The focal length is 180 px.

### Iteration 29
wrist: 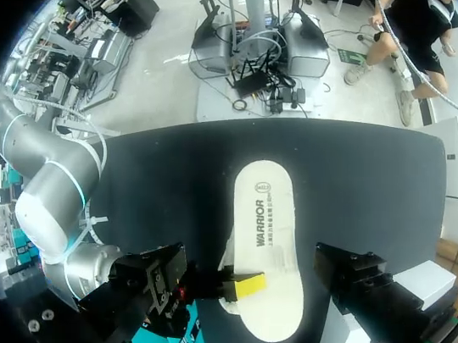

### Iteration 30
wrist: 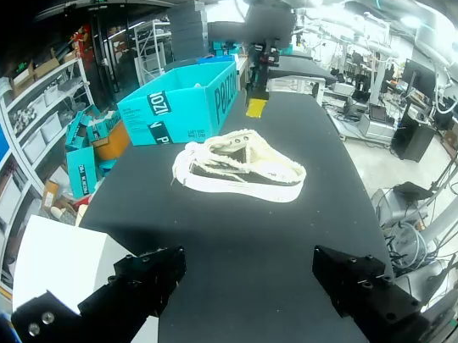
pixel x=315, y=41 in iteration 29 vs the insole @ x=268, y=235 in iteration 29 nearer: The insole @ x=268, y=235 in iteration 29
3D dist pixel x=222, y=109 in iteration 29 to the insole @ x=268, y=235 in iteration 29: 38.5 in
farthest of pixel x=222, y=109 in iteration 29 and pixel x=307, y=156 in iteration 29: Pixel x=222, y=109 in iteration 29
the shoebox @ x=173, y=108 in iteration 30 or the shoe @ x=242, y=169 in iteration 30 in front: The shoe
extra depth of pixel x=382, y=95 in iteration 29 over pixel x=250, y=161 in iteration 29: 21.3 in
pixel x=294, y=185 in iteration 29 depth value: 13.0 in
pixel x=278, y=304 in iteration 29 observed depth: 6.6 in
